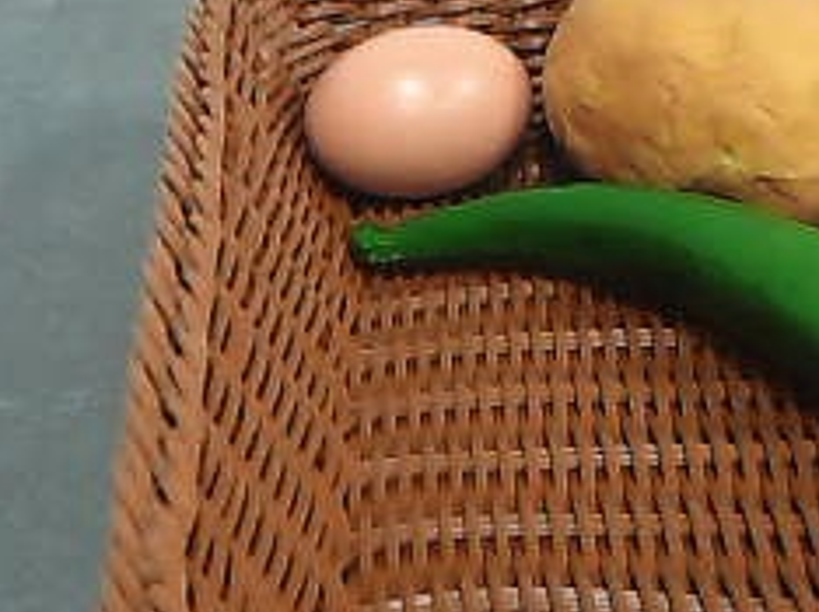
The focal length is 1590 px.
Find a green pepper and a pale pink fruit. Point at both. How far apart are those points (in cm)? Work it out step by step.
Green pepper: pixel (764, 312), depth ≈ 32.2 cm
Pale pink fruit: pixel (421, 110), depth ≈ 39.8 cm
Gap across the image ≈ 8.2 cm
Depth gap = 39.8 - 32.2 = 7.6 cm
Total distance = √(gap across the image² + depth gap²) = √(8.2² + 7.6²) = 11.2 cm
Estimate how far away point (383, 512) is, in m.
0.313
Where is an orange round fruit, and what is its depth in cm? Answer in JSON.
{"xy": [736, 82], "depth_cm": 35.7}
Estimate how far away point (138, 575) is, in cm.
22.2
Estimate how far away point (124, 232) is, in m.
0.434
